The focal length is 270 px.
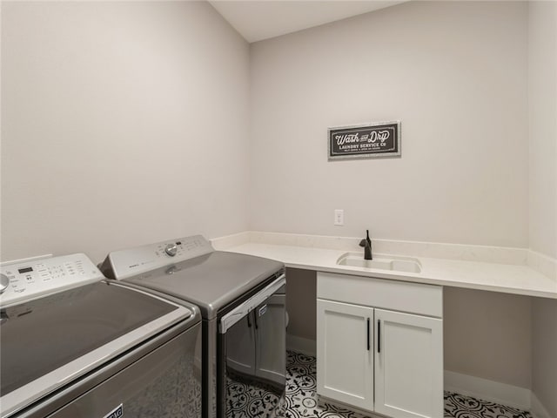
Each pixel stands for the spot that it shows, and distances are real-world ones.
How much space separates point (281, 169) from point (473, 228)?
1.47 m

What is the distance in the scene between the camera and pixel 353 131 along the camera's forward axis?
2076mm

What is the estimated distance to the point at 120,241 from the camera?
1348 mm

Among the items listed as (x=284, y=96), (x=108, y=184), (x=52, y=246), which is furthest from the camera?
(x=284, y=96)

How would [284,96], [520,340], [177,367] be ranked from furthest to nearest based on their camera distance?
1. [284,96]
2. [520,340]
3. [177,367]

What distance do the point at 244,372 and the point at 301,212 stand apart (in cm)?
137

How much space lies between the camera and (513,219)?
169 cm

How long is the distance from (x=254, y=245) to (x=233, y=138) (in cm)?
93

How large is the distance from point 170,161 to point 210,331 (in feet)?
3.58

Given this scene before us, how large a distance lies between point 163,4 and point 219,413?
6.81ft

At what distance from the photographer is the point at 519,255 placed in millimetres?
1657

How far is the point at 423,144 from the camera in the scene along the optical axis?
1.89m

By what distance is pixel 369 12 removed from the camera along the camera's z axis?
2.02m

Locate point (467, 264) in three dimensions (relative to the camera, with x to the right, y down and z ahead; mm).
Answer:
(1189, 347, 1683)

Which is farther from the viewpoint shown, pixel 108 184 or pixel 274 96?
pixel 274 96

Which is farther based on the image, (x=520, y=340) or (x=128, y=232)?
(x=520, y=340)

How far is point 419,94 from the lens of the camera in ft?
6.20

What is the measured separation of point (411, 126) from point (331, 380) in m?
1.77

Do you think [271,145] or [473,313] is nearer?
[473,313]

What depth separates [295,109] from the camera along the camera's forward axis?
2293 millimetres

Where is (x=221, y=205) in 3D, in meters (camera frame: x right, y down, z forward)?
(-0.45, -0.03, 2.10)

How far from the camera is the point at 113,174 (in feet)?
4.32

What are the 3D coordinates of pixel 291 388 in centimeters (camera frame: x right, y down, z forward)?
(9, 123, 184)
